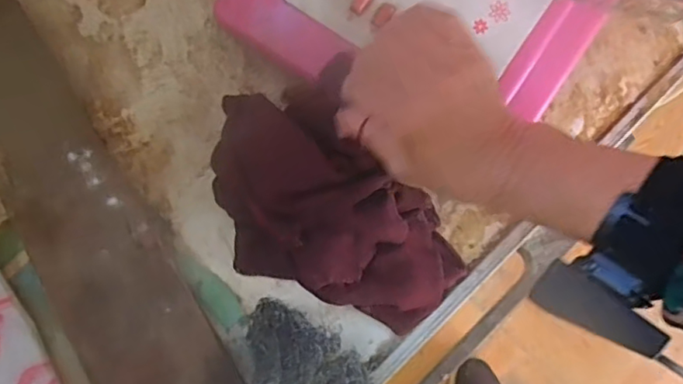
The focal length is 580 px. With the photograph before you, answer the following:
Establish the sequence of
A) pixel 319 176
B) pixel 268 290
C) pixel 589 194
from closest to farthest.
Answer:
1. pixel 589 194
2. pixel 319 176
3. pixel 268 290

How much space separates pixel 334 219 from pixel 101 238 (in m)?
0.17

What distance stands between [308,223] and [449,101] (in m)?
0.13

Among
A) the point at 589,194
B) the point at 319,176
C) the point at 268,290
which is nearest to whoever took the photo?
the point at 589,194

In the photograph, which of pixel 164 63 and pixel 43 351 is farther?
pixel 164 63

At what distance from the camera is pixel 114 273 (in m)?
0.40

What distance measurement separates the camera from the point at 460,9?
41.3cm

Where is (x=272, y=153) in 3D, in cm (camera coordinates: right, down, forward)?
(-4.5, -2.5, 38.0)

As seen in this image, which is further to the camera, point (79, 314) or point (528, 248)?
point (528, 248)

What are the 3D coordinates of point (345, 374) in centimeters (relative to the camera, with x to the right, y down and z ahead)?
(0.3, 12.0, 38.3)

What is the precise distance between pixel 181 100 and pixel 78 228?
0.402 feet

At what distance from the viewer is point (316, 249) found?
396 millimetres

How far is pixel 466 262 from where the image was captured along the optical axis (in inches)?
16.99

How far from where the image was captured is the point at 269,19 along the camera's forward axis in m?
0.42

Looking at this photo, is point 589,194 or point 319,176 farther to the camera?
point 319,176

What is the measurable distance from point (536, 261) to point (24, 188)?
379 millimetres

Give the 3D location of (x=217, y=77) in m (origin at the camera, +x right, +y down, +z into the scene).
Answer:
(-0.097, -0.089, 0.455)

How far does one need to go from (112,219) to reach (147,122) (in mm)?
83

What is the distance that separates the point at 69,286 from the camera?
40.0cm

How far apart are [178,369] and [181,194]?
12.7 centimetres

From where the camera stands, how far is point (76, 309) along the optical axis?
39.7 cm

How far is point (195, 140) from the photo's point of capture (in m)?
0.45

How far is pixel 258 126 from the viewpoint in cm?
38.1
